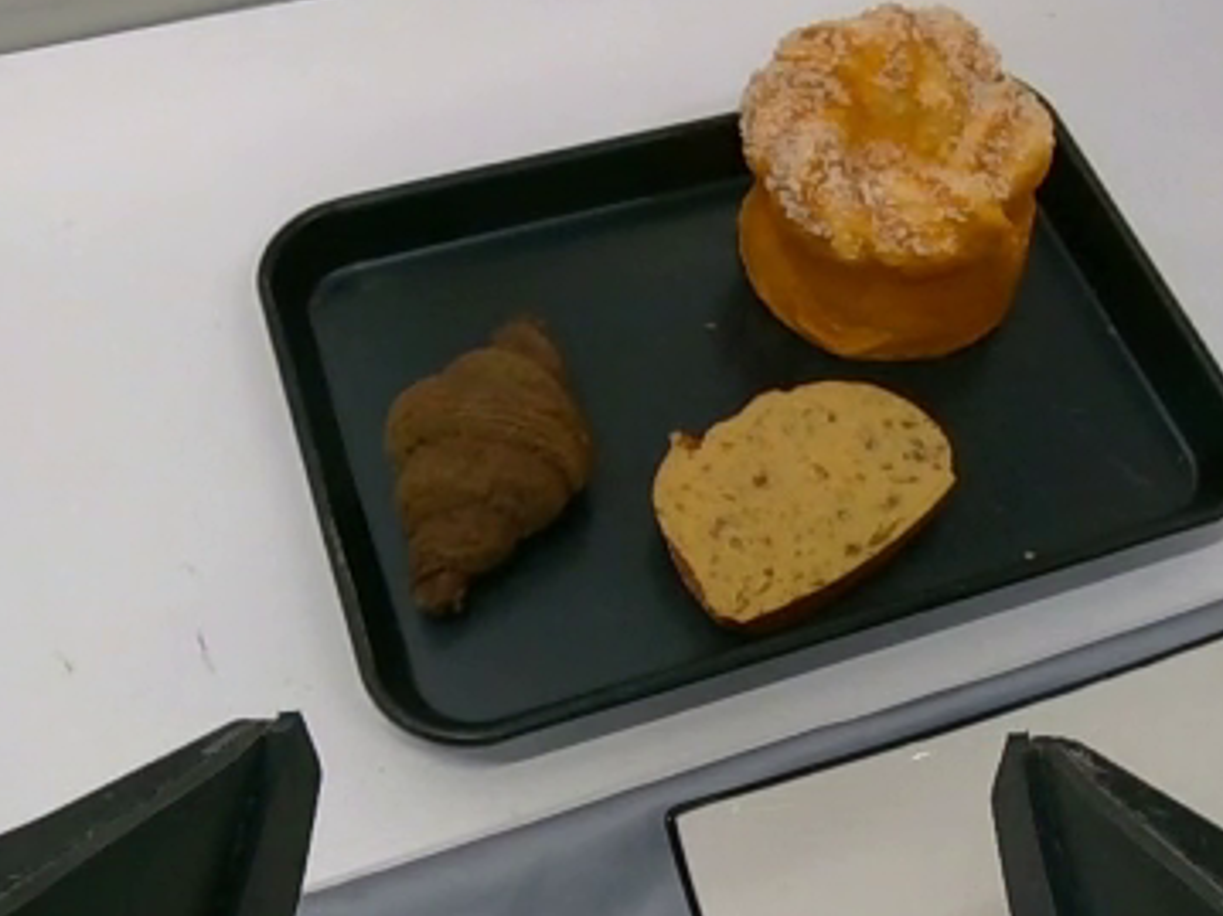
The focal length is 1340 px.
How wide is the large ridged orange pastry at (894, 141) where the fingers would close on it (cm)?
10.2 centimetres
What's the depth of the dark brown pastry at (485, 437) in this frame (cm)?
45.5 centimetres
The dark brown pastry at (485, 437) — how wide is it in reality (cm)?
7.0 centimetres
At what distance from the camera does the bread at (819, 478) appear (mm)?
480 millimetres
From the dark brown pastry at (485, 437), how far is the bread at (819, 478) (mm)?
119 millimetres
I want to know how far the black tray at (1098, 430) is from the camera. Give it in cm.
52.6 centimetres
